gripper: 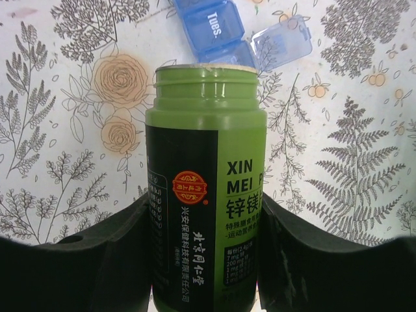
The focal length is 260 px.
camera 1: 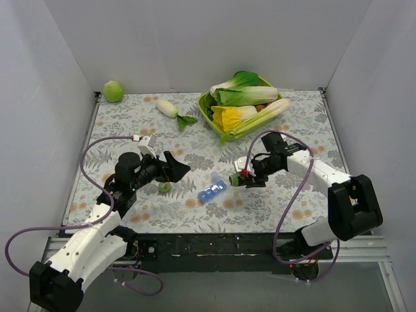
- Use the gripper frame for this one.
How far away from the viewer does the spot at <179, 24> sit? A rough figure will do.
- roughly 19 centimetres
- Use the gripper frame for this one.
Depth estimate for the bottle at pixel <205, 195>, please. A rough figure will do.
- roughly 9 centimetres
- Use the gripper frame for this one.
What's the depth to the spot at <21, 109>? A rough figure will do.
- roughly 18 centimetres
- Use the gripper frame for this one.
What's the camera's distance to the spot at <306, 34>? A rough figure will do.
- roughly 18 centimetres
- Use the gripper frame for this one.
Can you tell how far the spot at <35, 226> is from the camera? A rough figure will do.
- roughly 19 centimetres
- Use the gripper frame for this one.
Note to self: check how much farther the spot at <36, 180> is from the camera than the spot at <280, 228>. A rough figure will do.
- roughly 11 centimetres
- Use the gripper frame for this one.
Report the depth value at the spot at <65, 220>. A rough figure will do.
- roughly 20 centimetres
